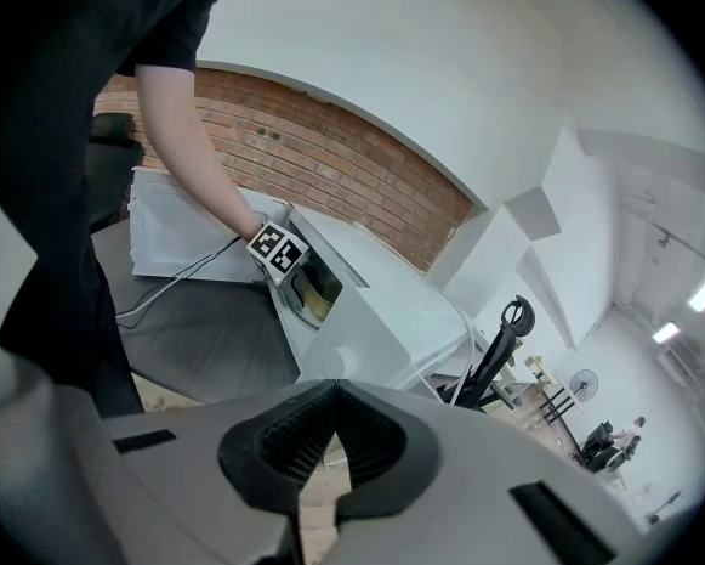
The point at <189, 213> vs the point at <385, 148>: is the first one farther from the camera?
No
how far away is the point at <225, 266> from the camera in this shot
41.8 centimetres
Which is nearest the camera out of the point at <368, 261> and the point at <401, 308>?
The point at <401, 308>
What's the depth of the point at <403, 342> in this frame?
15.6 centimetres
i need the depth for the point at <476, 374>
86.4 centimetres
